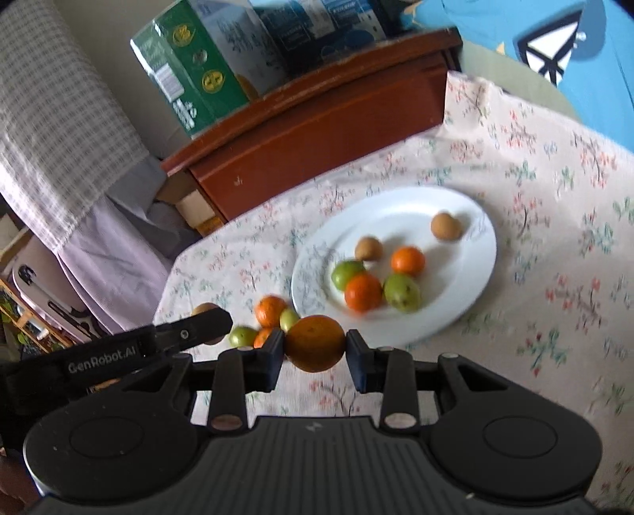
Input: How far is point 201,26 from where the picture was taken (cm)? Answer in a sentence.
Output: That's 27.1 cm.
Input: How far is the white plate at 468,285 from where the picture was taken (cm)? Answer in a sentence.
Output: That's 20.9 cm.
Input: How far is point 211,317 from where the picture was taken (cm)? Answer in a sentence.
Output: That's 13.6 cm.
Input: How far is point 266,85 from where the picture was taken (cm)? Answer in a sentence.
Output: That's 42.9 cm.
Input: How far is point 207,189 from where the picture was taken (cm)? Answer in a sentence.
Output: That's 45.5 cm.
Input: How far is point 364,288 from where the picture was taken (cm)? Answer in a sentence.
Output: That's 23.4 cm.
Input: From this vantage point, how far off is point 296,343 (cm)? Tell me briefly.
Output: Depth: 13.5 cm.
